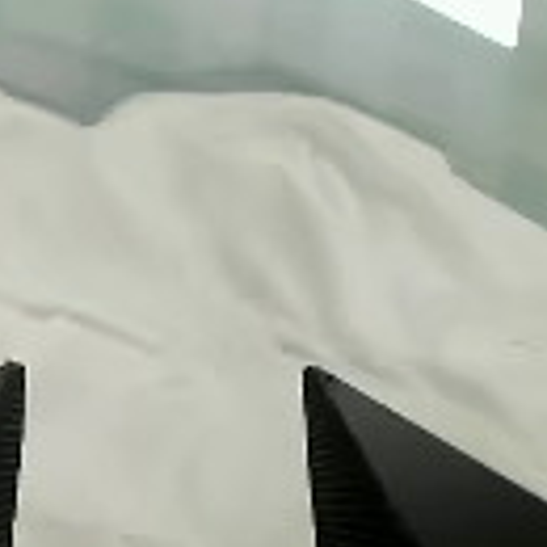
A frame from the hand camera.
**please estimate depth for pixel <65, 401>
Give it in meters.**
0.369

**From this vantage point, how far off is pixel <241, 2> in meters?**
0.446

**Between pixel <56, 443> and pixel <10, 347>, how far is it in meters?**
0.039

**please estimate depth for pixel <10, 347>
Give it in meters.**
0.360

